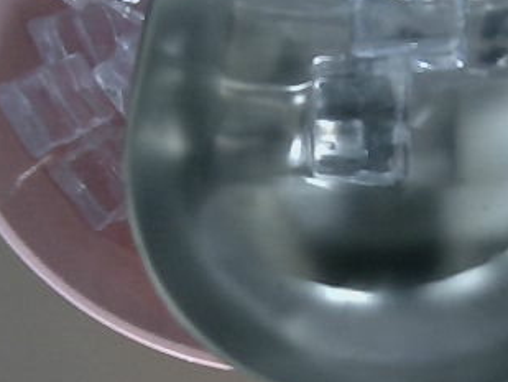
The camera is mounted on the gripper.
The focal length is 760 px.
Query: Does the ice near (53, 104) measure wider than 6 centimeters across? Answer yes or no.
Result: No.
